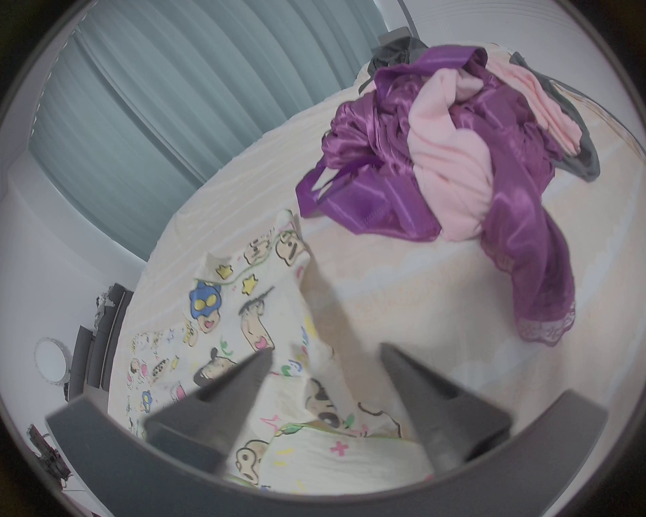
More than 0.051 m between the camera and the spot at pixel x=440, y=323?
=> Yep
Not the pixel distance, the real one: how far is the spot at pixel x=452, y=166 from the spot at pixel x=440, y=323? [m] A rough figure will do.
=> 0.09 m
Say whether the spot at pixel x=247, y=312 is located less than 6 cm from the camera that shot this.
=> Nope
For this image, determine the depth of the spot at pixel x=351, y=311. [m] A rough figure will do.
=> 0.11 m
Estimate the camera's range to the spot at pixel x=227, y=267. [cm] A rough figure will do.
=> 21 cm
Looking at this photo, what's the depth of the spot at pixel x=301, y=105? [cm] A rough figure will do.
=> 92 cm
